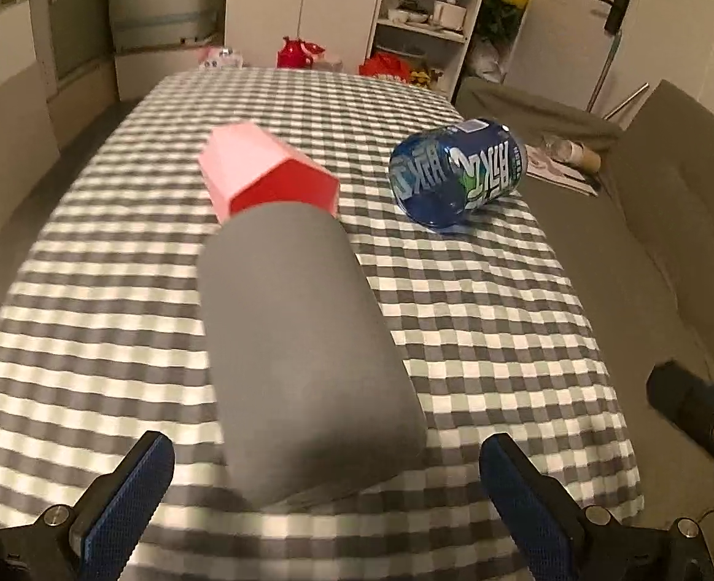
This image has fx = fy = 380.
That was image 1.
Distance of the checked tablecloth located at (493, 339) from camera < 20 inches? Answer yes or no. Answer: yes
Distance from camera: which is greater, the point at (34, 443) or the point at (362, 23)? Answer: the point at (362, 23)
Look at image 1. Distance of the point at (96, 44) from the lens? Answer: about 46.9 inches
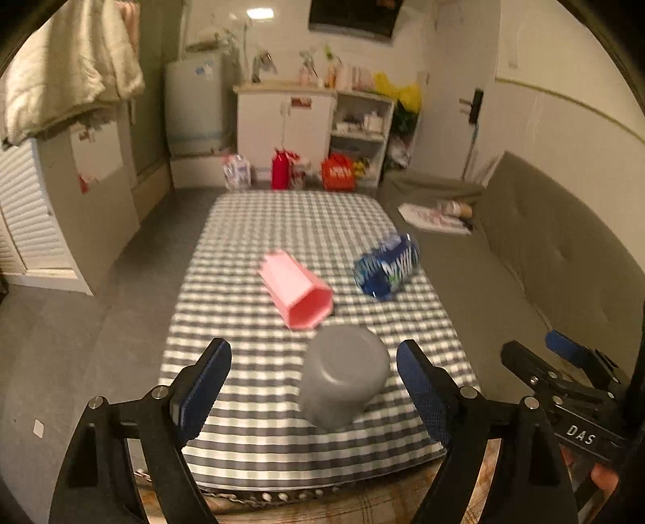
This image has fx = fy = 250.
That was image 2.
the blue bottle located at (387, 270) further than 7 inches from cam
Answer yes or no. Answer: yes
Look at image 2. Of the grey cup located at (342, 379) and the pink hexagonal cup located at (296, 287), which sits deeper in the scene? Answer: the pink hexagonal cup
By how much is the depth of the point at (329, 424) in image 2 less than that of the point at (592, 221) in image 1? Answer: 23.6 inches
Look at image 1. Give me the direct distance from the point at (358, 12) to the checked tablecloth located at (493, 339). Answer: about 72.0 inches
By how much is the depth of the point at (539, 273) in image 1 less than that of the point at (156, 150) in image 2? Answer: 45.5 inches
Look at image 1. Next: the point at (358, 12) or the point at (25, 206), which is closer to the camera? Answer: the point at (25, 206)
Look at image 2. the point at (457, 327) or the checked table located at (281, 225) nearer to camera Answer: the checked table located at (281, 225)
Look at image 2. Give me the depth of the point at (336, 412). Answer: about 7.1 inches
